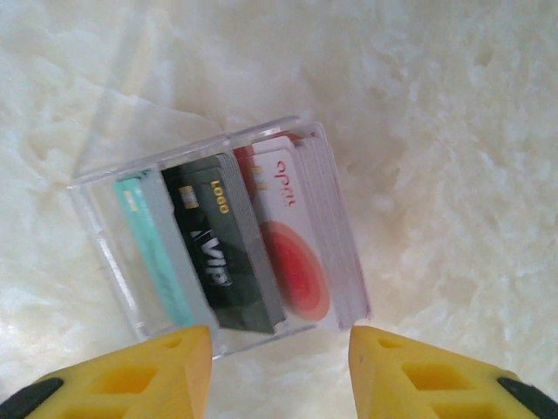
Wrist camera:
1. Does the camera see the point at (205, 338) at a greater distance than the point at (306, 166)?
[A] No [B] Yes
[A]
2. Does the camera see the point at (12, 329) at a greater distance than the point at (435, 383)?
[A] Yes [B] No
[A]
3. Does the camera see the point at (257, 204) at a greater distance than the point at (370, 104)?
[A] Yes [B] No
[B]
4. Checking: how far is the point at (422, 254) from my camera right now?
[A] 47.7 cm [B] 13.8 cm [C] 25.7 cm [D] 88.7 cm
[C]
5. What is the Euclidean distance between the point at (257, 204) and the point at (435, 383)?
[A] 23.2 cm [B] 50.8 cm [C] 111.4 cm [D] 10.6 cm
[D]
